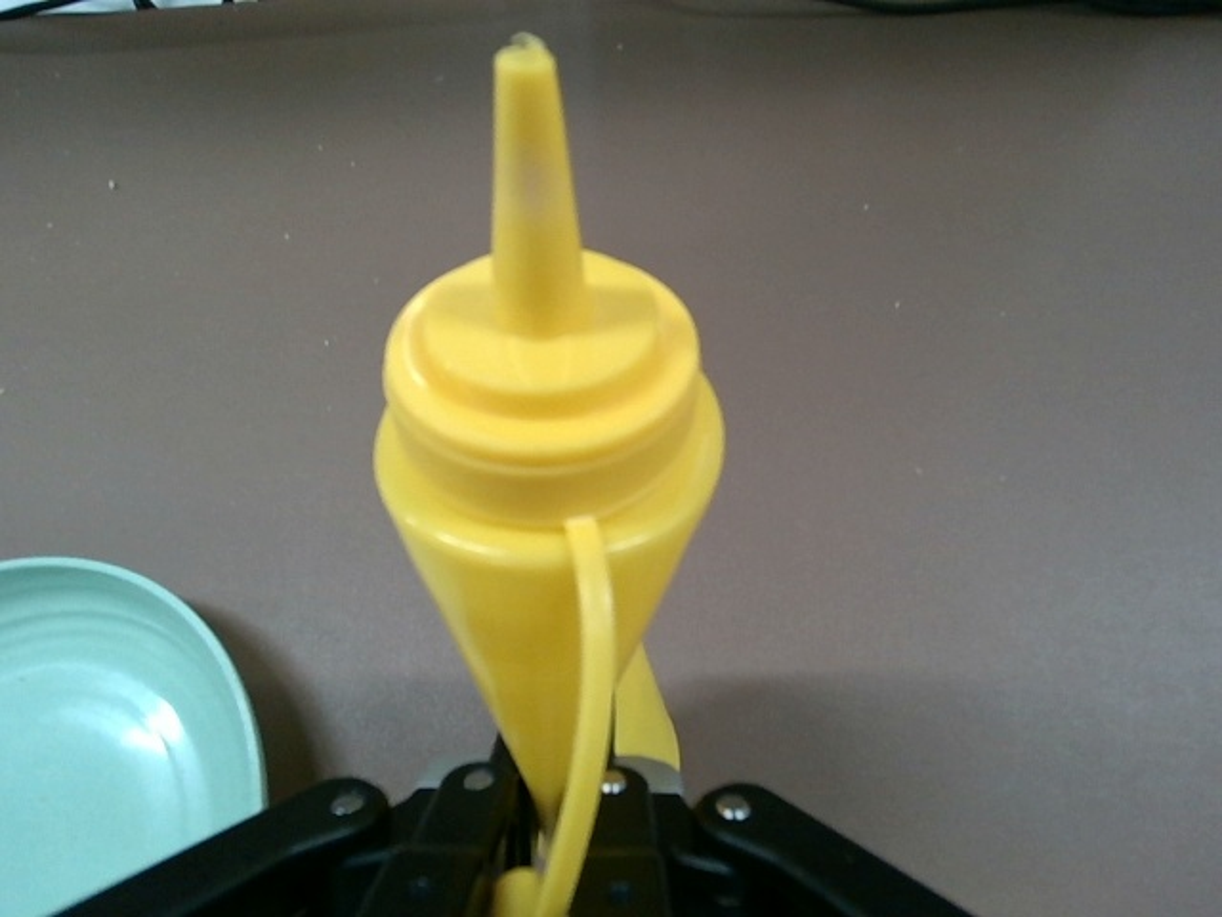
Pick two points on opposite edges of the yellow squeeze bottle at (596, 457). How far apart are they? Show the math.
Physical size ≈ 4.8 cm
Endpoints: (391, 518), (721, 420)
Size in the image = sqrt((721 - 391)^2 + (518 - 420)^2) = 344 px
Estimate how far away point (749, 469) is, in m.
0.27
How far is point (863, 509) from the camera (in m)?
0.26
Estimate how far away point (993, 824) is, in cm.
21.0
